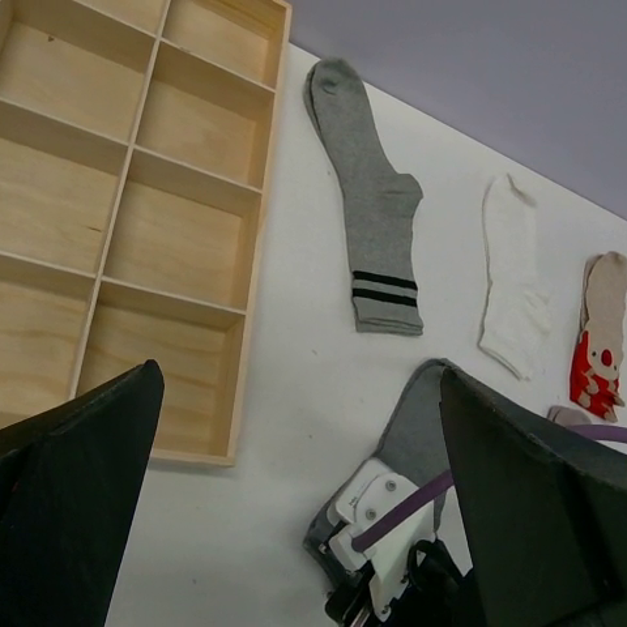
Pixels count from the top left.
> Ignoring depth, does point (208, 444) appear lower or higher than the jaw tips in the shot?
lower
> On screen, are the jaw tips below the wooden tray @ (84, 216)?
yes
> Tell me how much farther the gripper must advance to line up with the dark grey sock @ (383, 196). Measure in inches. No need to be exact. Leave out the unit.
14
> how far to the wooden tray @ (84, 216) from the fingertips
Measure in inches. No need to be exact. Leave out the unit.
13
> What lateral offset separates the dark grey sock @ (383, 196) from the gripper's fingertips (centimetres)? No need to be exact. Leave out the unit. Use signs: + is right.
+7
